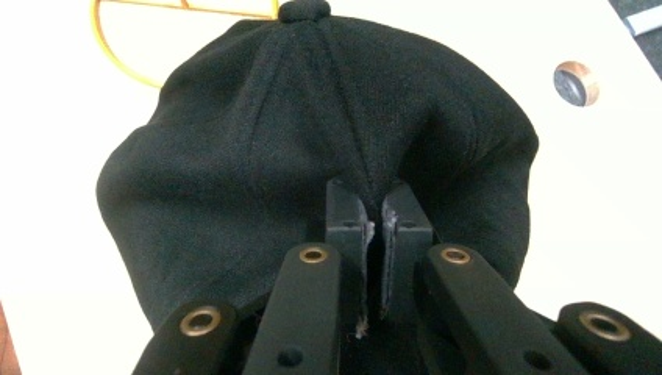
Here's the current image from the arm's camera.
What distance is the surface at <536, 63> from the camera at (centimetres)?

33.6

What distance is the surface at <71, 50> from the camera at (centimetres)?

28.7

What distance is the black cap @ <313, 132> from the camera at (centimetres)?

11.6

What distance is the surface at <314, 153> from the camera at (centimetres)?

11.6

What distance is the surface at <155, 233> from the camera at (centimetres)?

13.1

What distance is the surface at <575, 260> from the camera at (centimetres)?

29.7

